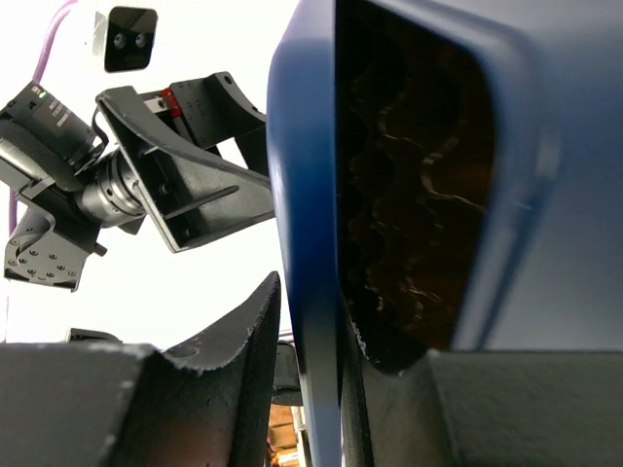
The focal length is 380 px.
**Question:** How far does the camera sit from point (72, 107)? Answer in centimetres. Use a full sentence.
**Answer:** The camera is separated from point (72, 107) by 61.4 centimetres.

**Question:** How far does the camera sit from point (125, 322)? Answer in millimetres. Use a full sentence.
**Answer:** The estimated depth of point (125, 322) from the camera is 840 millimetres.

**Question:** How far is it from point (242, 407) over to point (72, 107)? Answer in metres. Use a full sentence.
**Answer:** In the real scene, point (242, 407) and point (72, 107) are separated by 0.708 metres, point to point.

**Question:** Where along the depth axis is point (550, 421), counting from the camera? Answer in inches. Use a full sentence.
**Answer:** The z-distance from the camera to point (550, 421) is 1.2 inches.

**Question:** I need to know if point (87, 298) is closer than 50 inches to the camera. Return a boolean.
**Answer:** True

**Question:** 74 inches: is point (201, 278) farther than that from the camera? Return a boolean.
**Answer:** False

